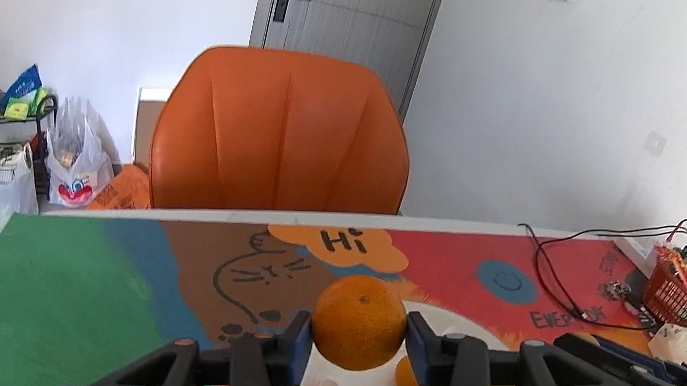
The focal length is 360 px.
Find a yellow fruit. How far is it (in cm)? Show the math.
Location: (358, 317)
Endpoints: (358, 275), (358, 370)
Span in pixels = 370 - 275 = 95 px
Real span ≈ 3.6 cm
Depth = focal length * real span / span in pixels = 360 * 3.6 / 95 = 13.6 cm
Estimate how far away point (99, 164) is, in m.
1.351
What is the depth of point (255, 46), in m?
1.490
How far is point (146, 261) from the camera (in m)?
0.317
